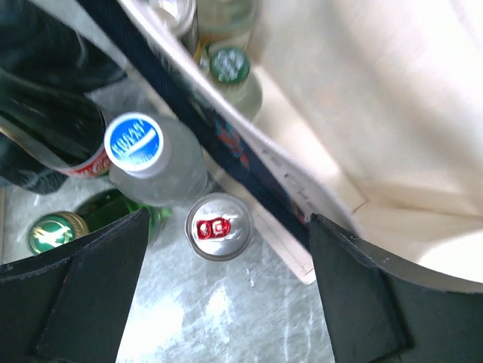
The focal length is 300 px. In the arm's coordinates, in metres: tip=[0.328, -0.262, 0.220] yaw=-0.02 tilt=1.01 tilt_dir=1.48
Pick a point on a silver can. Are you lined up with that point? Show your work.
Silver can: at (219, 224)
Spot straight below the gripper: (221, 219)
Offset right in the picture ≈ -0.002 m
Offset up in the picture ≈ -0.004 m
Picture right, in the arm's axes = (cos(yaw), sin(yaw)) = (cos(-0.02), sin(-0.02)) = (1.000, -0.020)
Picture up, in the arm's axes = (-sin(yaw), cos(yaw)) = (0.020, 1.000)
Move = offset right × picture right + offset up × picture up = -0.002 × (1.000, -0.020) + (-0.004) × (0.020, 1.000) = (-0.002, -0.004) m
Goal = tip + move = (0.328, -0.262) + (-0.002, -0.004) = (0.326, -0.266) m
Distance to move = √((-0.002)² + (-0.004)²) = 0.004 m
Lined up (within 0.02 m)? 0.004 < 0.02, so yes
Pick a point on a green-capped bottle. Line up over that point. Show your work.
Green-capped bottle: at (230, 75)
Spot straight below the gripper: (221, 219)
Offset right in the picture ≈ 0.002 m
Offset up in the picture ≈ 0.095 m
Picture right, in the arm's axes = (cos(yaw), sin(yaw)) = (cos(-0.02), sin(-0.02)) = (1.000, -0.020)
Picture up, in the arm's axes = (-sin(yaw), cos(yaw)) = (0.020, 1.000)
Move = offset right × picture right + offset up × picture up = 0.002 × (1.000, -0.020) + 0.095 × (0.020, 1.000) = (0.004, 0.095) m
Goal = tip + move = (0.328, -0.262) + (0.004, 0.095) = (0.332, -0.167) m
Distance to move = √(0.004² + 0.095²) = 0.095 m
Lined up before moving (within 0.02 m)? 0.095 ≥ 0.02, so no
